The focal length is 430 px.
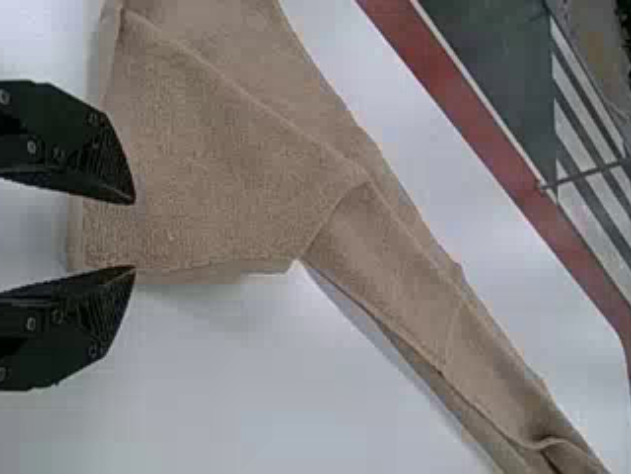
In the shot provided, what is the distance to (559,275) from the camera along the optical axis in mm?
687

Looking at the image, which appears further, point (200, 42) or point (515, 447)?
point (515, 447)

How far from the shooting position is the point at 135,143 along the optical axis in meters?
0.253

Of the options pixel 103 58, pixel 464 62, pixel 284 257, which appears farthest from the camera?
pixel 464 62

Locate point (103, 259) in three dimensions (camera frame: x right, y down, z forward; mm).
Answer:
(-114, 12, 220)

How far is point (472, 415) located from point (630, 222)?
600.8cm

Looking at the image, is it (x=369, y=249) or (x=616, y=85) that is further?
(x=616, y=85)

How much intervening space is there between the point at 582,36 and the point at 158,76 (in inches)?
298.73

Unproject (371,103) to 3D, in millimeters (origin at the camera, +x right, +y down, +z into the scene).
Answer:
(58, -139, 451)

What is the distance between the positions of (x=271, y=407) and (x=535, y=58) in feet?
16.873

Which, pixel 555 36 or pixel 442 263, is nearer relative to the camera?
pixel 442 263

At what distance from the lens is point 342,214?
361 mm

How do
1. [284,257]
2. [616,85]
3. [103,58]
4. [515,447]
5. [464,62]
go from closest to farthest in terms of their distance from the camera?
[103,58], [284,257], [515,447], [464,62], [616,85]

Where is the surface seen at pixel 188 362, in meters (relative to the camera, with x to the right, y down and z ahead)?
(-0.073, 0.072, 0.239)

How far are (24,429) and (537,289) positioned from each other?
2.024 ft

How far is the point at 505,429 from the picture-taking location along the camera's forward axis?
43.4 cm

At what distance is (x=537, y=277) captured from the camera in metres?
0.628

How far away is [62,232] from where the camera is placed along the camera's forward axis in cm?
21.0

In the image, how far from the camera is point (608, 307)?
12.588 ft

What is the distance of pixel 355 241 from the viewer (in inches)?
14.38

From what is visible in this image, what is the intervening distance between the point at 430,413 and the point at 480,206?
28.8cm

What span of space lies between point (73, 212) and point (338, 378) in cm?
21.1

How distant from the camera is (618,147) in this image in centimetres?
599.1
